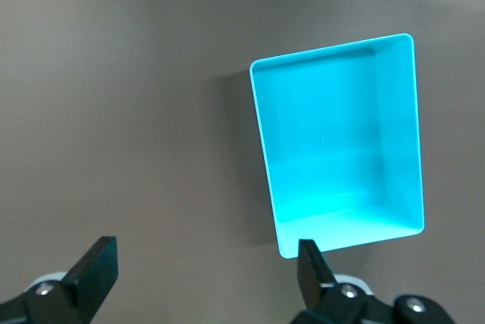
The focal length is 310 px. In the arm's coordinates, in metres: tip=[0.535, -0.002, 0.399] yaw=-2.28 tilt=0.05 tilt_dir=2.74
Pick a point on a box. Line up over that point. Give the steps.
Box: pixel (338, 152)
Spot straight below the gripper: (218, 132)
Gap right in the picture ≈ 0.212 m
Gap up in the picture ≈ -0.042 m
Picture right, in the arm's axes = (cos(yaw), sin(yaw)) = (cos(-2.28), sin(-2.28)) = (-0.651, -0.759)
Picture up, in the arm's axes = (-sin(yaw), cos(yaw)) = (0.759, -0.651)
Move = gap right × picture right + gap up × picture up = 0.212 × (-0.651, -0.759) + (-0.042) × (0.759, -0.651) = (-0.170, -0.134) m
Goal = tip + move = (0.535, -0.002) + (-0.170, -0.134) = (0.365, -0.136) m
Distance to move = √((-0.170)² + (-0.134)²) = 0.216 m
Lined up before moving (within 0.02 m)? 0.216 ≥ 0.02, so no
